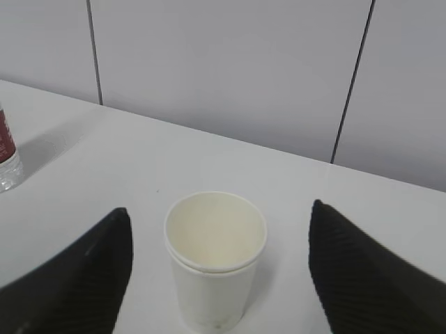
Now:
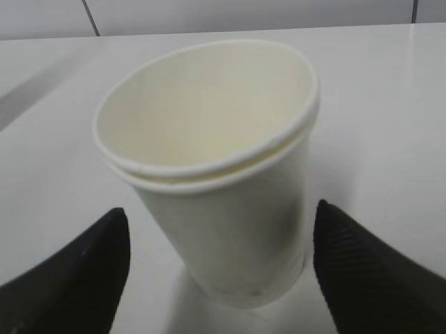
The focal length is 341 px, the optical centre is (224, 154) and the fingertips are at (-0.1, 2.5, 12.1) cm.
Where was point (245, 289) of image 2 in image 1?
[213, 323]
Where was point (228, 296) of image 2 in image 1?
[202, 325]
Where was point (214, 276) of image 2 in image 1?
[199, 315]
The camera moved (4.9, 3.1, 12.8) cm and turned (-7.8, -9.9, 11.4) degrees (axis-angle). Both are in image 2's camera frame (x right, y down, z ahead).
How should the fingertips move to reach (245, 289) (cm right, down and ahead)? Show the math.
Same point in image 1: (213, 323)
Lens distortion: small
With the camera's turn undone = (213, 323) rotated by (7.8, 9.9, -11.4) degrees = (299, 264)
Parallax in x = 299 - 245 = 54 px
Pixels from centre = 299 - 224 = 75 px
Depth = (focal length * move right - pixels from centre * move ahead) / parallax = (341 * 4.9 - 75 * 12.8) / 54 = (1670.9 - 960) / 54 = 710.9 / 54 = 13.2 cm
Right of the camera = (x - centre x) * depth / focal length = (245 - 224) * 13.2 / 341 = 0.8 cm
Down from the camera = (y - centre y) * depth / focal length = (289 - 154) * 13.2 / 341 = 5.2 cm
From the fingertips = (right, down, depth) - fingertips = (0.8, 5.2, 13.2) - (-0.1, 2.5, 12.1) = (0.9, 2.7, 1.1) cm
If I closed now, would that point be between the fingertips? no
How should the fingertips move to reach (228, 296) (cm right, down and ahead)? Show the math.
Same point in image 1: (202, 325)
Lens distortion: small
With the camera's turn undone = (202, 325) rotated by (7.8, 9.9, -11.4) degrees = (289, 267)
Parallax in x = 289 - 228 = 61 px
Pixels from centre = 289 - 224 = 65 px
Depth = (focal length * move right - pixels from centre * move ahead) / parallax = (341 * 4.9 - 65 * 12.8) / 61 = (1670.9 - 832) / 61 = 838.9 / 61 = 13.8 cm
Right of the camera = (x - centre x) * depth / focal length = (228 - 224) * 13.8 / 341 = 0.2 cm
Down from the camera = (y - centre y) * depth / focal length = (296 - 154) * 13.8 / 341 = 5.7 cm
From the fingertips = (right, down, depth) - fingertips = (0.2, 5.7, 13.8) - (-0.1, 2.5, 12.1) = (0.3, 3.2, 1.7) cm
If I closed now, would that point be between the fingertips? no
